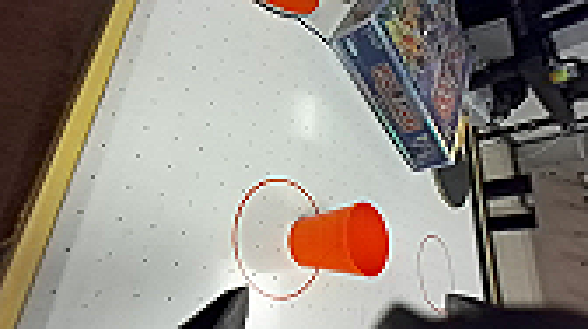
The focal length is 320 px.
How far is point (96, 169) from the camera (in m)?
0.23
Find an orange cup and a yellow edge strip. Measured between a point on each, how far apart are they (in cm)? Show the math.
Orange cup: pixel (337, 239), depth ≈ 28.3 cm
Yellow edge strip: pixel (26, 257), depth ≈ 18.4 cm
Gap across the image ≈ 19.4 cm
Depth gap = 28.3 - 18.4 = 9.9 cm
Total distance = √(gap across the image² + depth gap²) = √(19.4² + 9.9²) = 21.8 cm
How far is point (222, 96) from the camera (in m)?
0.32
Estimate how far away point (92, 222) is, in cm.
22.5
